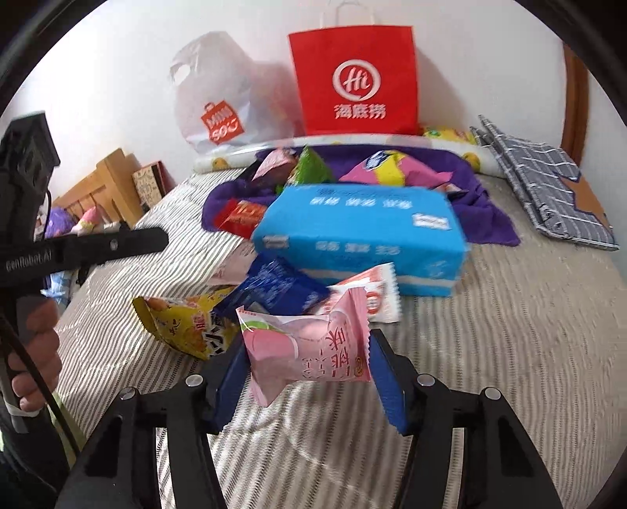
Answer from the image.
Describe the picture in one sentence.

A black gripper with blue-tipped jaws is in front of colourful wrapped snacks, a blue box and a purple cloth on a striped bedspread, with shopping bags standing behind them.

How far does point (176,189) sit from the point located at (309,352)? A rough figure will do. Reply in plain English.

The actual distance between the point located at (309,352) and point (176,189) is close to 20in.

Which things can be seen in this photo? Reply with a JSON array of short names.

["gripper", "hand", "small wrapped snacks", "blue box", "purple cloth", "red paper bag", "white plastic bag", "checked fabric item", "striped bedspread"]

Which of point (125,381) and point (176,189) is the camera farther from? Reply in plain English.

Ranking point (125,381) and point (176,189) by depth, the farther comes out as point (176,189).

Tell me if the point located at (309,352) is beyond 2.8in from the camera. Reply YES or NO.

YES.

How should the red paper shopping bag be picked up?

Lift it by its handles.

